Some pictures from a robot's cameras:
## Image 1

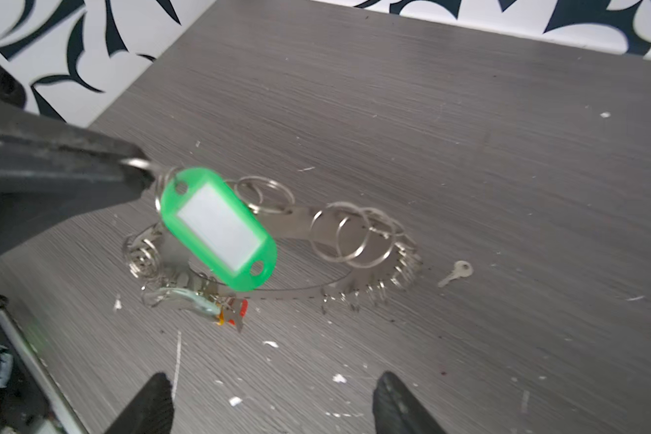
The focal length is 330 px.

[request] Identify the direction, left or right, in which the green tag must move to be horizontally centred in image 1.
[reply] right
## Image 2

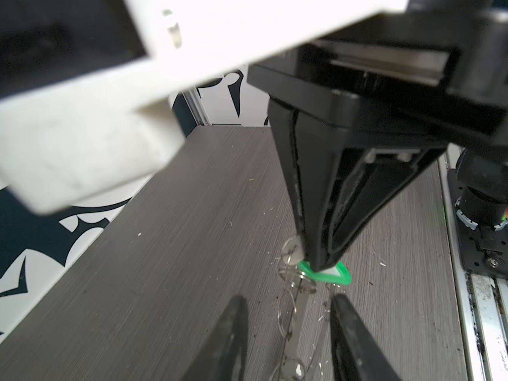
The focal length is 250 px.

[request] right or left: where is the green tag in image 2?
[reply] right
